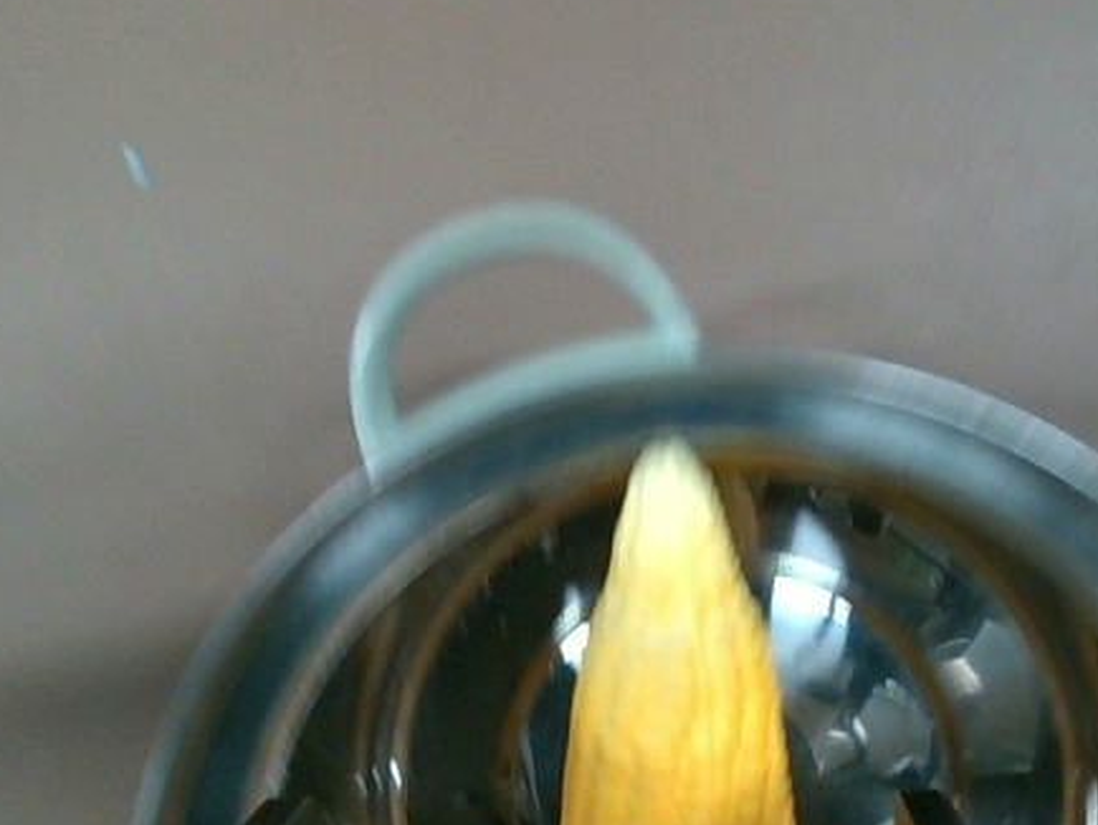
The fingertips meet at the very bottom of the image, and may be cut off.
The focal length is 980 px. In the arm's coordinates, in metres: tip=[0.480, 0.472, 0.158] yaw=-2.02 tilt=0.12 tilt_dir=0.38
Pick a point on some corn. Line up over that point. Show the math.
Corn: pixel (676, 778)
Where the gripper would land: (623, 773)
Gap right in the picture ≈ 0.009 m
Gap up in the picture ≈ -0.001 m
Picture right, in the arm's axes = (cos(yaw), sin(yaw)) = (cos(-2.02), sin(-2.02)) = (-0.434, -0.901)
Picture up, in the arm's axes = (-sin(yaw), cos(yaw)) = (0.901, -0.434)
Move = gap right × picture right + gap up × picture up = 0.009 × (-0.434, -0.901) + (-0.001) × (0.901, -0.434) = (-0.005, -0.008) m
New position = tip + move = (0.480, 0.472) + (-0.005, -0.008) = (0.475, 0.464) m
Length of the move = √((-0.005)² + (-0.008)²) = 0.009 m
Lined up to begin with (within 0.02 m)? 0.009 < 0.02, so yes
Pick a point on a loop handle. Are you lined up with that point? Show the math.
Loop handle: pixel (514, 277)
Where the gripper would land: (623, 773)
Gap right in the picture ≈ -0.052 m
Gap up in the picture ≈ 0.110 m
Picture right, in the arm's axes = (cos(yaw), sin(yaw)) = (cos(-2.02), sin(-2.02)) = (-0.434, -0.901)
Picture up, in the arm's axes = (-sin(yaw), cos(yaw)) = (0.901, -0.434)
Move = gap right × picture right + gap up × picture up = -0.052 × (-0.434, -0.901) + 0.110 × (0.901, -0.434) = (0.122, -0.001) m
New position = tip + move = (0.480, 0.472) + (0.122, -0.001) = (0.602, 0.471) m
Length of the move = √(0.122² + (-0.001)²) = 0.122 m
Lined up (within 0.02 m)? 0.122 ≥ 0.02, so no
